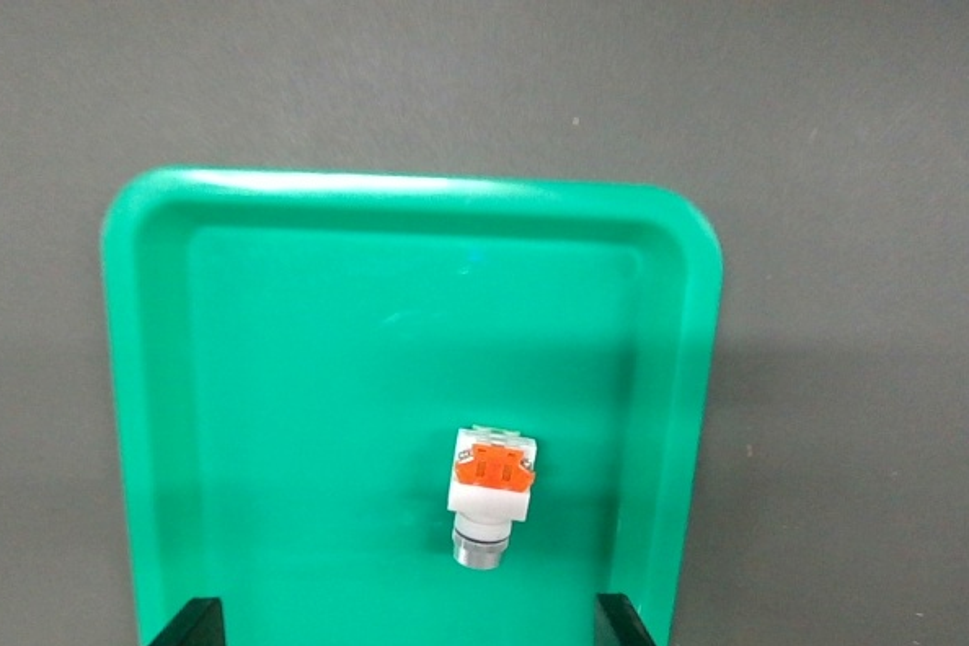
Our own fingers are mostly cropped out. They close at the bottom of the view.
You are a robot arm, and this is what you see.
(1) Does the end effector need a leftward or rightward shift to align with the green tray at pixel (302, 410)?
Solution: Left, I think.
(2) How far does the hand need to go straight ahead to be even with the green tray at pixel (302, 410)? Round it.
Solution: 6 in from the fingertips.
